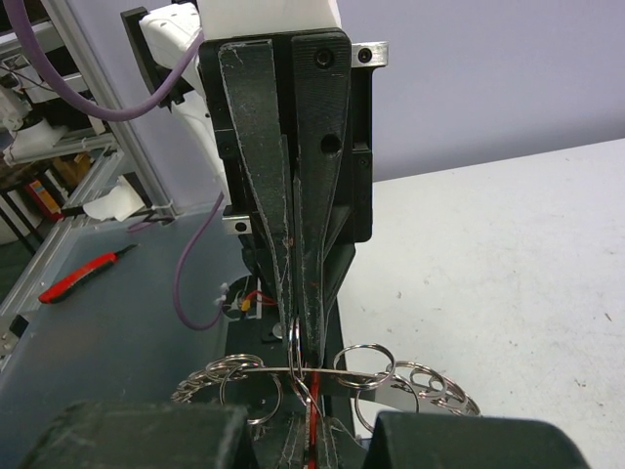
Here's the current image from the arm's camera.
Distance from the surface at (79, 385) to the surface at (360, 313)? (in centimetres)
Answer: 42.5
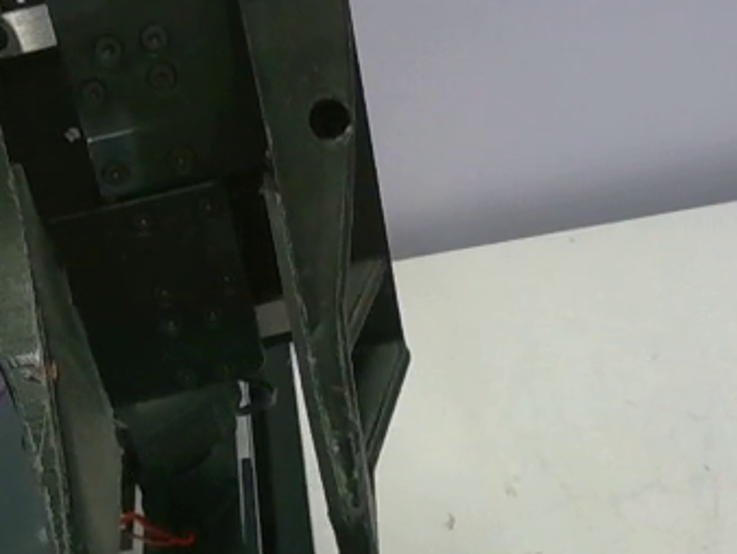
Distance from the surface at (611, 68) to the surface at (559, 51)? (in centimetres)
Answer: 5.1
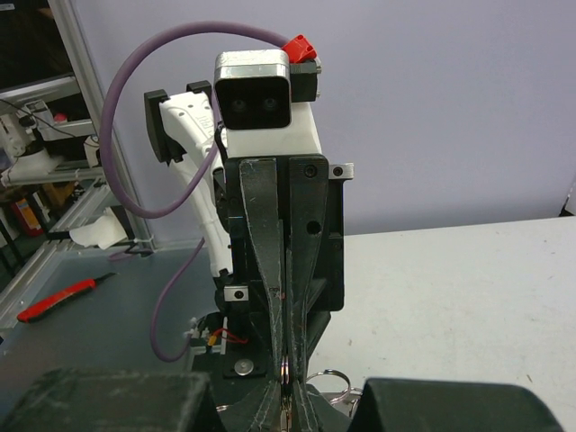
Distance from the surface at (287, 339) to the surface at (191, 310)? (in centimetres)
Answer: 57.1
